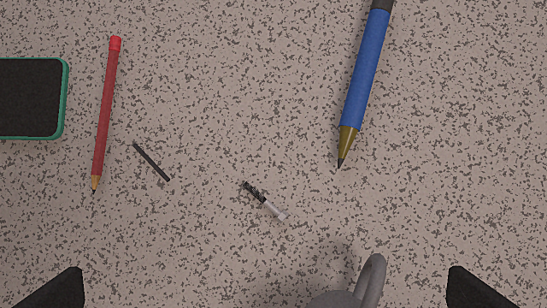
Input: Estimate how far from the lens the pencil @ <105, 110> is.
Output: Approximately 0.364 m.
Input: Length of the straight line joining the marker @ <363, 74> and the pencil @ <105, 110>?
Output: 0.218 m
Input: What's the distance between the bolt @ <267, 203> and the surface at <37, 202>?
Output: About 0.199 m.
